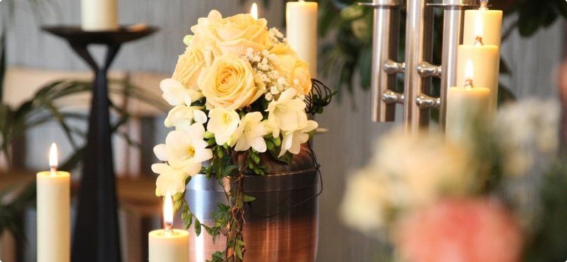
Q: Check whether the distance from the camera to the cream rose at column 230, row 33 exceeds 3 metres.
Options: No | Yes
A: No
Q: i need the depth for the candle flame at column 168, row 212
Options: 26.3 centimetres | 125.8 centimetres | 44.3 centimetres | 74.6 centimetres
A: 125.8 centimetres
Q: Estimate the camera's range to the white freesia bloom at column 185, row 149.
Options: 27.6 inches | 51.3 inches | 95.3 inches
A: 51.3 inches
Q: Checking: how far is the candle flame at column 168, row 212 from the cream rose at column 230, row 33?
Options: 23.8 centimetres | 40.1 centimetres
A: 23.8 centimetres
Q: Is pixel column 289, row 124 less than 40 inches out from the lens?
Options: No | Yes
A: No
